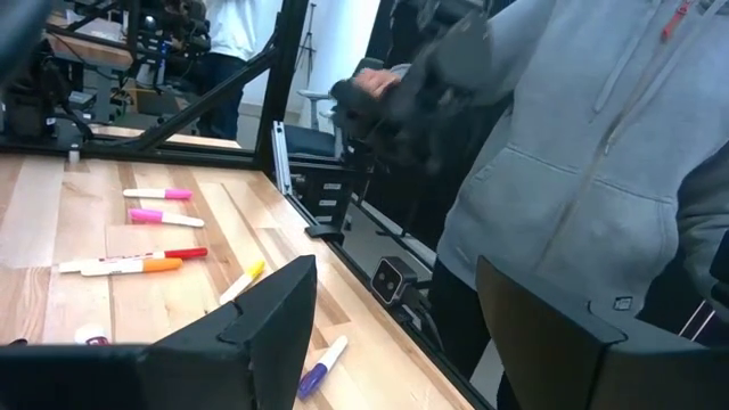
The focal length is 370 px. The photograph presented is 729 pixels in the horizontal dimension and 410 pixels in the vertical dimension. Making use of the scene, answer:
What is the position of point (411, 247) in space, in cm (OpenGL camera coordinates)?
(32.5, -28.3, -267.9)

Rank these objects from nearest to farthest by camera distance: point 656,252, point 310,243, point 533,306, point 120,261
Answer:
point 533,306
point 120,261
point 656,252
point 310,243

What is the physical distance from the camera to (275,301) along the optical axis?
0.242 feet

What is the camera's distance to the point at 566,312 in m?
0.07

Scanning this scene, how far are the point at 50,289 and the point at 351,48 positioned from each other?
364.3cm

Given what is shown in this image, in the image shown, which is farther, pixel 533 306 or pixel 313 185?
pixel 313 185

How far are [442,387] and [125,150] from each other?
1.973ft

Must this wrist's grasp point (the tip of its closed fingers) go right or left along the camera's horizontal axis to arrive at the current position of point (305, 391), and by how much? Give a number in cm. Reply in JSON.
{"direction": "left", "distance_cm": 6.1}

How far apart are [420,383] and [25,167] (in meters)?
0.58

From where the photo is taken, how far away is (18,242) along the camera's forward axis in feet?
1.21

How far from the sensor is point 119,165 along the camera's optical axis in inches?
23.11

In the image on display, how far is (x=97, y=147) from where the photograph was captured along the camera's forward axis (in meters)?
0.58

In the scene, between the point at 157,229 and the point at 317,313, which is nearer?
the point at 317,313

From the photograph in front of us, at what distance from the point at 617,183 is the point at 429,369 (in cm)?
29.0

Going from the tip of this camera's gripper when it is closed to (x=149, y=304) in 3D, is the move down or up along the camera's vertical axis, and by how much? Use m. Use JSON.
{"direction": "down", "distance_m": 0.072}

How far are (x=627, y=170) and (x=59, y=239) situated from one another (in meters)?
0.62

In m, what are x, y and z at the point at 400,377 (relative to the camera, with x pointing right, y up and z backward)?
(0.032, -0.163, -0.356)

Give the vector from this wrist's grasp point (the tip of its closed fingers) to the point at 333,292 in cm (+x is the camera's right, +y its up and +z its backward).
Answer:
(-5.1, -8.3, -34.2)

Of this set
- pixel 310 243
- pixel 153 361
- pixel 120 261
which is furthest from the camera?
pixel 310 243

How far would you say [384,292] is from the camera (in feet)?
1.48

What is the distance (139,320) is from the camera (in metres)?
0.33

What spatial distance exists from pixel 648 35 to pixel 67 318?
0.61 m

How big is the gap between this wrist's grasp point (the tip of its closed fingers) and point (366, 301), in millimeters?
358

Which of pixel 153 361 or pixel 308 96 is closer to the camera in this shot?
pixel 153 361

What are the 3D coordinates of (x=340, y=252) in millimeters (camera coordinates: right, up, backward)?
(-40, -64, -544)

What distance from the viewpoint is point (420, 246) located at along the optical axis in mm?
2675

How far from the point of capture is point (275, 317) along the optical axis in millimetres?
70
